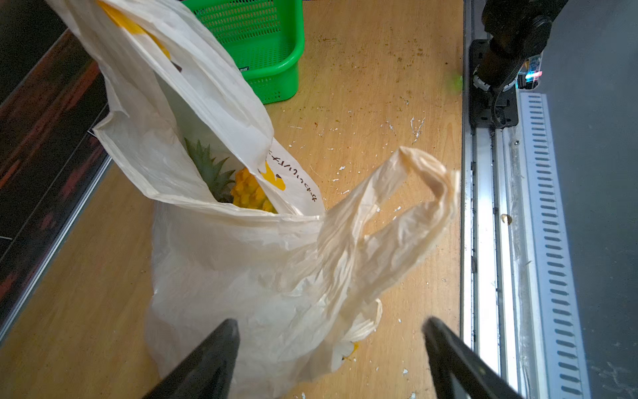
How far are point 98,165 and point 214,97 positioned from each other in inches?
21.52

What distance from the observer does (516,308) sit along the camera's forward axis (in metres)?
0.290

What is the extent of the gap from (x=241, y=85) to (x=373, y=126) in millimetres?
303

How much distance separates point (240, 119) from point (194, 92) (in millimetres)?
33

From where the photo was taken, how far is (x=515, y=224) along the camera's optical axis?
1.067 feet

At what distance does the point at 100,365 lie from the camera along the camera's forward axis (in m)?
0.335

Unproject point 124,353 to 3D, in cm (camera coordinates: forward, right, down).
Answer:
(33.6, -30.5, 21.3)

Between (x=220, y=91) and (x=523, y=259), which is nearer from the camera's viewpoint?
(x=220, y=91)

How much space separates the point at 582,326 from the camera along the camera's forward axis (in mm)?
273

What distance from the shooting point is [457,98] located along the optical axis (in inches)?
16.48

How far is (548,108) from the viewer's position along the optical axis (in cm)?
38.0

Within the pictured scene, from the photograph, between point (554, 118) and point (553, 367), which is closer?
point (553, 367)

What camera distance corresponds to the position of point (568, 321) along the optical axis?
10.91 inches

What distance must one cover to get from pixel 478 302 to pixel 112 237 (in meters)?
0.613

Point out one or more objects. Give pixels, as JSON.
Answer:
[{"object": "plastic bag", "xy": [225, 270]}]

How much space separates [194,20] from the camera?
0.466 feet

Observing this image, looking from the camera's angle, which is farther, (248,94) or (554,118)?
(554,118)

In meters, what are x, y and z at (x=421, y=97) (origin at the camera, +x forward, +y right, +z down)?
(0.431, 0.183, -0.189)
